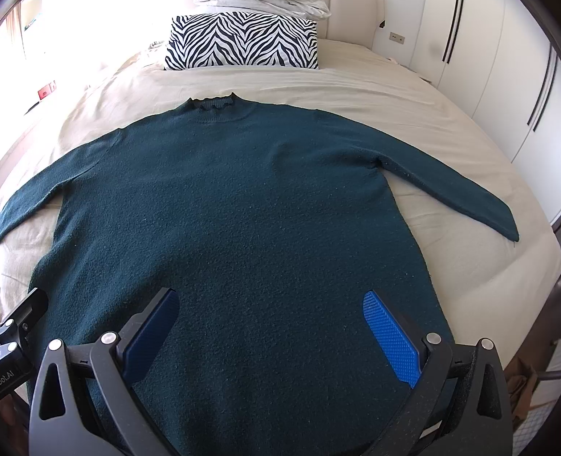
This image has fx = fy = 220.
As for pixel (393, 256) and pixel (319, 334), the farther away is pixel (393, 256).
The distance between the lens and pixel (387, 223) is 24.4 centimeters.
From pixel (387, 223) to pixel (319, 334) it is 15.1 centimeters.
